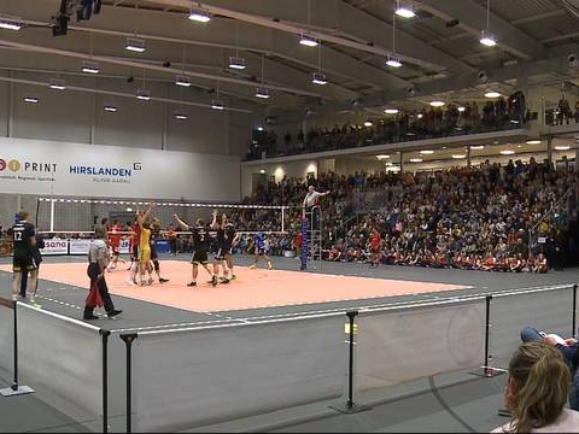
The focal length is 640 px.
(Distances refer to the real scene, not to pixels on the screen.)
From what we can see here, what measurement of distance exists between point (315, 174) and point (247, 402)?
3981 centimetres

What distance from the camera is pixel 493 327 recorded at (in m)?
8.02

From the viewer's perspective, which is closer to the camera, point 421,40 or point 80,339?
point 80,339

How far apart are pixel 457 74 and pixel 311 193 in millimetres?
13119

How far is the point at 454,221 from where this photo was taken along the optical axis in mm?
30115

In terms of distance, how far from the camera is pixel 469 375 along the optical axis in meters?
7.97

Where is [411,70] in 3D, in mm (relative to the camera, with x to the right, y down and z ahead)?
(6844, -8194, 35292)

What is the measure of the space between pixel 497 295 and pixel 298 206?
105ft

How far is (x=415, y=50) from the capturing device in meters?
30.2

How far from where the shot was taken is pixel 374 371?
6.74 m

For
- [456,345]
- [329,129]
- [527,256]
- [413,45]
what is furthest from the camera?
[329,129]

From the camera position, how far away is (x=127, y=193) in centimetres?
4306

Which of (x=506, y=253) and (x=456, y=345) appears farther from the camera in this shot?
(x=506, y=253)

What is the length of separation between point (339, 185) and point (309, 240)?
879 centimetres

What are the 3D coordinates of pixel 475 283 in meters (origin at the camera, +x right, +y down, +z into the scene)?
(5.73, 2.06, 19.30)

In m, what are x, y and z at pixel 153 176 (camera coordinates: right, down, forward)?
(-9.27, -2.77, 44.26)

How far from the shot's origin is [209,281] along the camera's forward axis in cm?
1921

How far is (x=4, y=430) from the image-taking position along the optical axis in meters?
5.92

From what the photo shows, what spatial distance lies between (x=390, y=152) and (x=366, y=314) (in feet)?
111

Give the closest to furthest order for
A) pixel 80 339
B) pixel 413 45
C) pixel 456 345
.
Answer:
1. pixel 80 339
2. pixel 456 345
3. pixel 413 45

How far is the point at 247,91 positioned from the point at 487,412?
37.7 metres

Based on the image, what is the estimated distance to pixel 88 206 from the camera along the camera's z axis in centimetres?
4091
